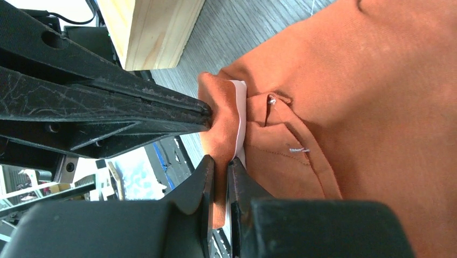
the orange cloth at <354, 71> lateral side = right
the orange cloth at <354, 71> range from camera = 9.3 cm
